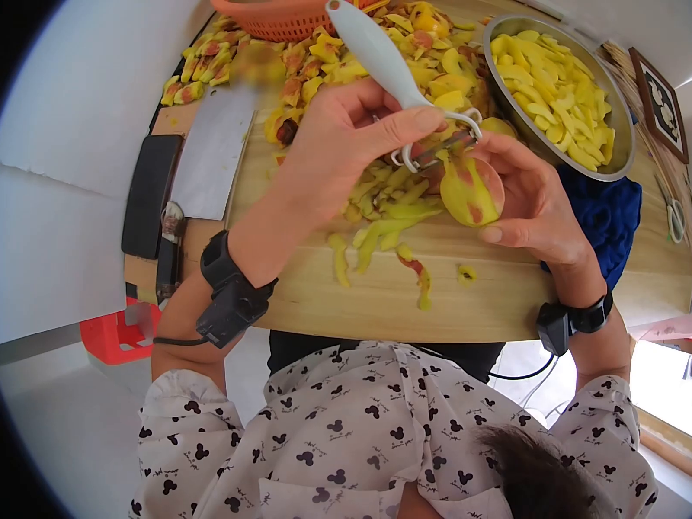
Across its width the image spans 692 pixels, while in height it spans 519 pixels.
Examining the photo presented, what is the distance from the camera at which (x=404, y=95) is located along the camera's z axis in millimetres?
141

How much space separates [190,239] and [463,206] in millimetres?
289

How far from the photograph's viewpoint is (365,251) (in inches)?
10.33

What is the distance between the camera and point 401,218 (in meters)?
0.254

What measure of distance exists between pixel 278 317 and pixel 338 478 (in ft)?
0.564

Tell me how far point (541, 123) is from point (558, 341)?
235 mm

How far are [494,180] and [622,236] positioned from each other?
0.250m

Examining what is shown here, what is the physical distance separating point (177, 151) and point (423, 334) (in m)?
0.372

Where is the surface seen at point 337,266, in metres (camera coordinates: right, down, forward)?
(-0.008, 0.007, 0.268)

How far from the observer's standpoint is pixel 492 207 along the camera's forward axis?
155mm

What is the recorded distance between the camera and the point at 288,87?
25.2 cm

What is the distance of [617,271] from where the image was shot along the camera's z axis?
0.221 metres

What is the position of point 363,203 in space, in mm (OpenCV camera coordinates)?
(17, -54, 256)

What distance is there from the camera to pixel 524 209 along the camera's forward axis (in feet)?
0.627

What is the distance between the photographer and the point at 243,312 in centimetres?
16.7

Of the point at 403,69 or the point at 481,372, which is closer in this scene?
the point at 403,69

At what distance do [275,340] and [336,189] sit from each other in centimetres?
41.4

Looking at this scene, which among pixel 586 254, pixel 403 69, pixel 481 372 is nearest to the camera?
pixel 403 69

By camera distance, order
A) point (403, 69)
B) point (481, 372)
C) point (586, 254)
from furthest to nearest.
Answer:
point (481, 372)
point (586, 254)
point (403, 69)

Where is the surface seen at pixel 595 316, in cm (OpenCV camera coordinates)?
(25.6, 6.3, 18.1)

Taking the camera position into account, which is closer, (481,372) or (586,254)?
(586,254)

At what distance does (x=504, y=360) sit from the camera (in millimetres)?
981
